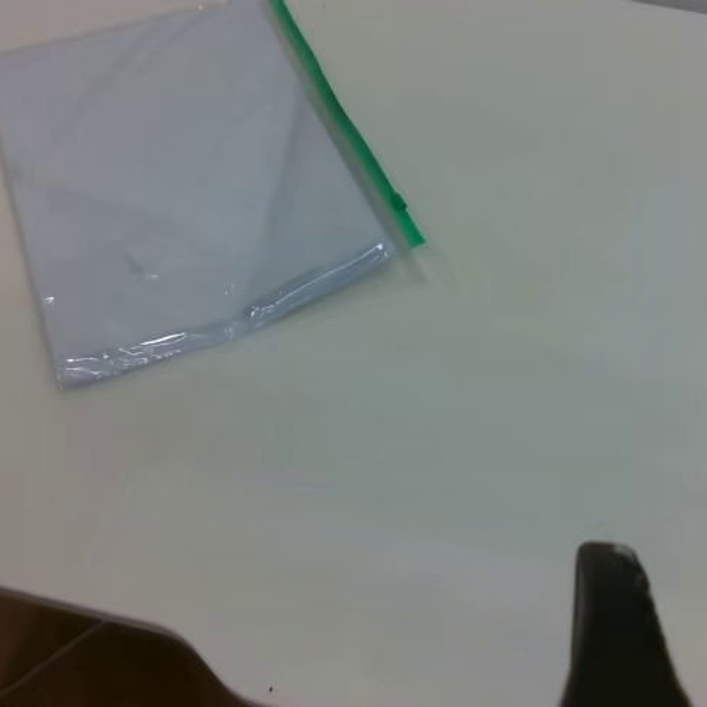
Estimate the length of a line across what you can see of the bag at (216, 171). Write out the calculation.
Actual size: about 21.6 cm
Edge pixels: (18, 225), (331, 141)
Size in the image = sqrt((331 - 18)^2 + (225 - 141)^2) = 324 px
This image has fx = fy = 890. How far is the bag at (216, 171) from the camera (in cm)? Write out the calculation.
Depth = focal length * actual size / size in the image = 890 * 21.6 / 324 = 59.3 cm
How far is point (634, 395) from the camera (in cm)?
53.9
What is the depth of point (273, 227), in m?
0.60
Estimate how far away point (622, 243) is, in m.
0.60
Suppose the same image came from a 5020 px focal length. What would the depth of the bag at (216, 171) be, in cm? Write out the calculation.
Depth = focal length * actual size / size in the image = 5020 * 21.6 / 324 = 334.7 cm
